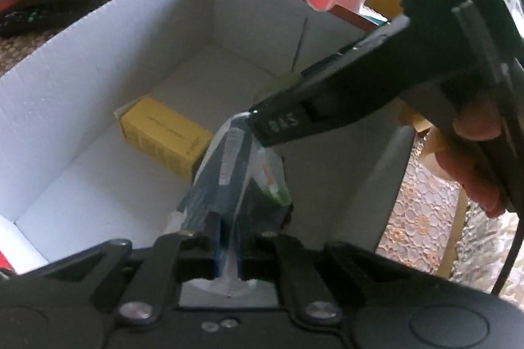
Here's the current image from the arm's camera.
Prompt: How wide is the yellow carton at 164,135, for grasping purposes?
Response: 4.0cm

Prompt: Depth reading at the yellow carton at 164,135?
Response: 22.7cm

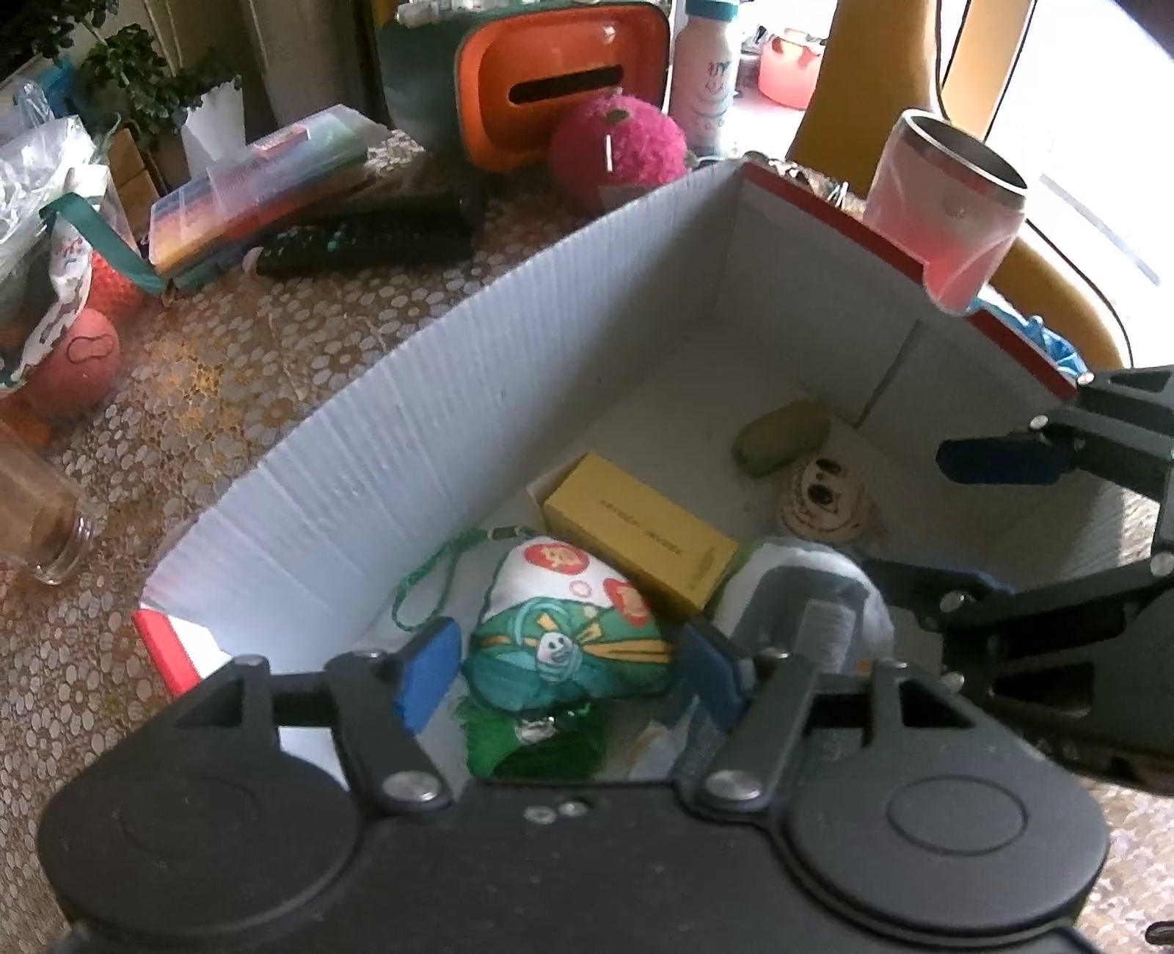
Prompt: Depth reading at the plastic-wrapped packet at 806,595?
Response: 15.3cm

